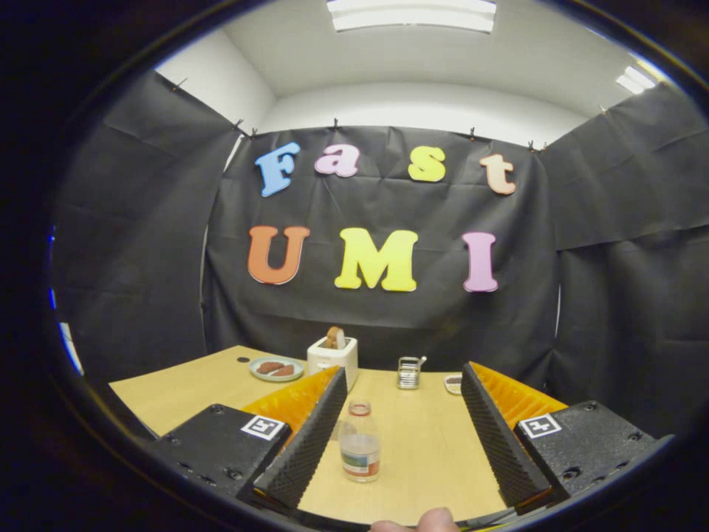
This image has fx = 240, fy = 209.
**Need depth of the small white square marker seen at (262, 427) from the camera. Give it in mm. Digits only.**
66

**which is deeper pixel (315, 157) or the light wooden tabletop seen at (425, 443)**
pixel (315, 157)

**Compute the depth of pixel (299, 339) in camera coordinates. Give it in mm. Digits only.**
1009

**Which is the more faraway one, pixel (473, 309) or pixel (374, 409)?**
pixel (473, 309)

